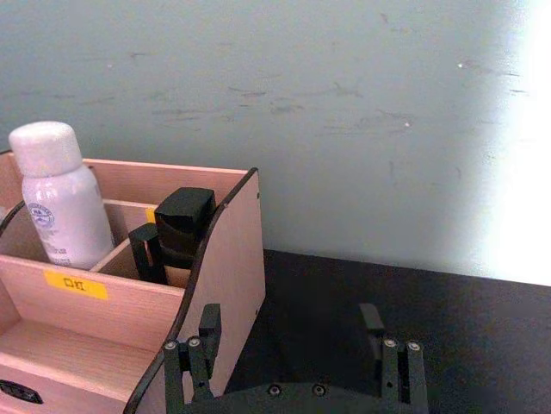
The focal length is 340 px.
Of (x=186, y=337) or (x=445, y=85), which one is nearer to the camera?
(x=186, y=337)

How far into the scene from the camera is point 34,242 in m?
0.27

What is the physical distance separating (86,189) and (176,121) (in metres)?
0.18

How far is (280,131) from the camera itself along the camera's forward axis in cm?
35.4

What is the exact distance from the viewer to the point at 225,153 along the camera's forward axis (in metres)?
0.38

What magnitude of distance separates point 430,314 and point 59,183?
1.046 feet

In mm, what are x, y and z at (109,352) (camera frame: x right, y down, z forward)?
(-115, 102, 236)

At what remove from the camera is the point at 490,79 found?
284 millimetres

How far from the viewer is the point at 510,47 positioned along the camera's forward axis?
0.886 ft

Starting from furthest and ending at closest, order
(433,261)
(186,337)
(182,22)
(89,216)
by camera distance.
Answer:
(433,261)
(182,22)
(89,216)
(186,337)

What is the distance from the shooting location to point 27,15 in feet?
1.21

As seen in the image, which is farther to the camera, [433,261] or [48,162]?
[433,261]

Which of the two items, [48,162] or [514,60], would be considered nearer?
[48,162]

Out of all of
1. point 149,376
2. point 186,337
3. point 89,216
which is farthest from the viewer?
point 89,216

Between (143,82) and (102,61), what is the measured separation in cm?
5.1

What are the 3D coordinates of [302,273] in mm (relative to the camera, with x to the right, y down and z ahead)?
(32, 72, 370)

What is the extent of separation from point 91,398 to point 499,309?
0.34 meters

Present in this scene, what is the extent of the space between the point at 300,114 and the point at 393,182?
11.8 cm

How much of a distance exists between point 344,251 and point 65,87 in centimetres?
38.4

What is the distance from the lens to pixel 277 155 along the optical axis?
14.47 inches

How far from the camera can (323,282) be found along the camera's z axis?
0.36m

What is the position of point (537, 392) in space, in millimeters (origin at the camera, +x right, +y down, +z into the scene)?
(193, 136, 247)

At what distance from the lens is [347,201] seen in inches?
14.60
